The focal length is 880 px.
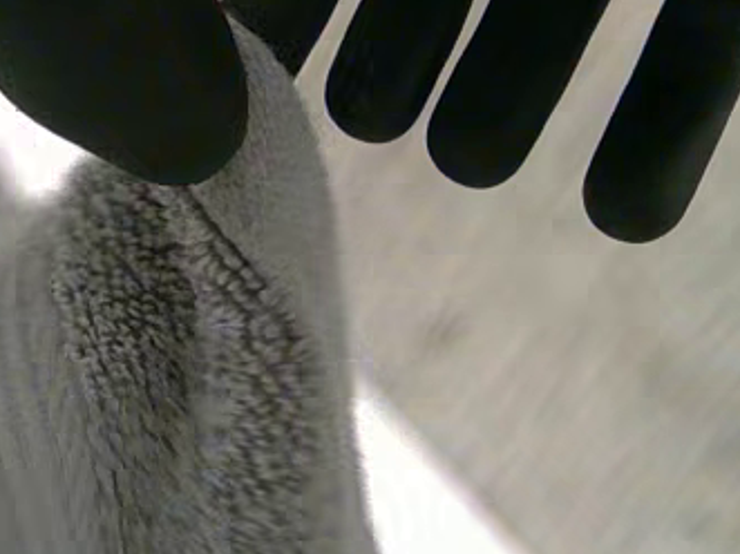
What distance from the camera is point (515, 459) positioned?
598 millimetres

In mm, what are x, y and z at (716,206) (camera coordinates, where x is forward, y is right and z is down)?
(533, 210, -43)

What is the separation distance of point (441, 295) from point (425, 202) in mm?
65

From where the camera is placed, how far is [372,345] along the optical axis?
62.7 centimetres

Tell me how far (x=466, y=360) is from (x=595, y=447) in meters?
0.100

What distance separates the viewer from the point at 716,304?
1.772ft

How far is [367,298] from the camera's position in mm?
627

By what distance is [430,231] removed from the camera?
1.982 feet

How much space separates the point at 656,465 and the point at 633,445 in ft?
0.059

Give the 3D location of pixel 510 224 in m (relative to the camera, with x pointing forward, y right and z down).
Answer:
(0.582, 0.093, -0.035)

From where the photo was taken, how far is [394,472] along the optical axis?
0.553 m

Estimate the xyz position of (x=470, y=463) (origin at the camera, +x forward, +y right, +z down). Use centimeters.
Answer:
(60.9, 6.8, 12.6)

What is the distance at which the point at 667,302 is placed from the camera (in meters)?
0.551

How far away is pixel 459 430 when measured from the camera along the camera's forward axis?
610mm

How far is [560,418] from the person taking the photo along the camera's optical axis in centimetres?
58.4
